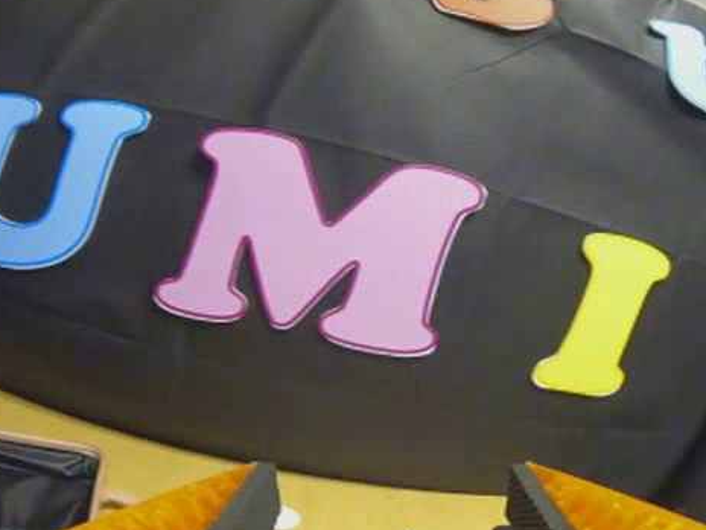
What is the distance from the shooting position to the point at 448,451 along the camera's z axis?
0.64m

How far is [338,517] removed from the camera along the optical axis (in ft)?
1.86

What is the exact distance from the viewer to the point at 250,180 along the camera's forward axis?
1.834 ft

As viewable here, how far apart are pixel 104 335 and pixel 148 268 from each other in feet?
0.45

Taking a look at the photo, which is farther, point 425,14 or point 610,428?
point 610,428

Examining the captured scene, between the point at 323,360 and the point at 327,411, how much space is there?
0.302 feet

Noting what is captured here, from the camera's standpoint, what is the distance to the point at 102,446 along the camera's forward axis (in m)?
0.62

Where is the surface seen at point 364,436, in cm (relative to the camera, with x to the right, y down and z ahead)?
(1.4, 28.2, 63.3)

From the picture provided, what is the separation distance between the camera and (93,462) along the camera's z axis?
48.4 cm

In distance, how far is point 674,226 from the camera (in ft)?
1.97

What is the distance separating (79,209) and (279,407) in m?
0.43

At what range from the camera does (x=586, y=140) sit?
0.58 metres

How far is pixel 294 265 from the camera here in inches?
22.86

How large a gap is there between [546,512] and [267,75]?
23.40 inches

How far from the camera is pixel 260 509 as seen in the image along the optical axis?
0.392 ft

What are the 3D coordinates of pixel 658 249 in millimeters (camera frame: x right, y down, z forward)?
(473, -44, 605)

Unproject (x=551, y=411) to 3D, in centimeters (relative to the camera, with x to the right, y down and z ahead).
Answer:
(30.9, 25.5, 63.9)

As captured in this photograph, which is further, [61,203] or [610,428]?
[610,428]

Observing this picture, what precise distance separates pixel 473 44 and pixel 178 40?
1.336ft

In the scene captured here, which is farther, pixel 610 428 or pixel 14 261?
pixel 610 428

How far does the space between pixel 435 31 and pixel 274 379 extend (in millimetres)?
594
